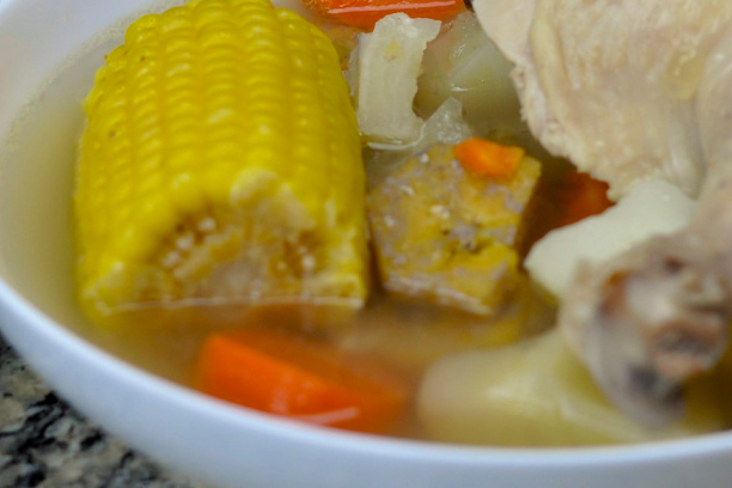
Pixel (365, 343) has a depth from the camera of 0.326 metres.
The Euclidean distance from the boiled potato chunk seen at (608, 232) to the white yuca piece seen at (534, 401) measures 0.031 metres.
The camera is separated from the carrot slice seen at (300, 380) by 0.313 metres.
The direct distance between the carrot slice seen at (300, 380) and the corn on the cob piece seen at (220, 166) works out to 0.036 metres.
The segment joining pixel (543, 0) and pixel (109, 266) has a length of 0.085 metres.
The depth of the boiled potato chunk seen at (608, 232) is 0.318 metres.
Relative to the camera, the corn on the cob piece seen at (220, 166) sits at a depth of 0.318 metres.
